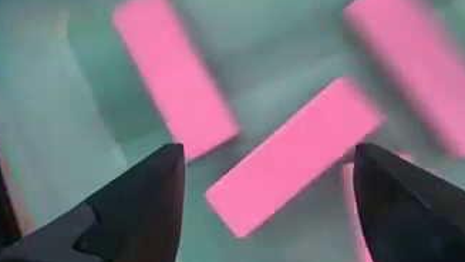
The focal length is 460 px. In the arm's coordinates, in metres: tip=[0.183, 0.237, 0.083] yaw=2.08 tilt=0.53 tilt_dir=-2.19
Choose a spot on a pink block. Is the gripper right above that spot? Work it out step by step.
Pink block: at (337, 118)
Going straight down, the gripper lands at: (306, 158)
Gap right in the picture ≈ 0.013 m
Gap up in the picture ≈ 0.016 m
Picture right, in the arm's axes = (cos(yaw), sin(yaw)) = (cos(2.08), sin(2.08)) = (-0.487, 0.873)
Picture up, in the arm's axes = (-sin(yaw), cos(yaw)) = (-0.873, -0.487)
Move = gap right × picture right + gap up × picture up = 0.013 × (-0.487, 0.873) + 0.016 × (-0.873, -0.487) = (-0.020, 0.004) m
Goal = tip + move = (0.183, 0.237) + (-0.020, 0.004) = (0.163, 0.241) m
Length of the move = √((-0.020)² + 0.004²) = 0.02040 m
Lined up (within 0.02 m)? 0.02040 ≥ 0.02, so no
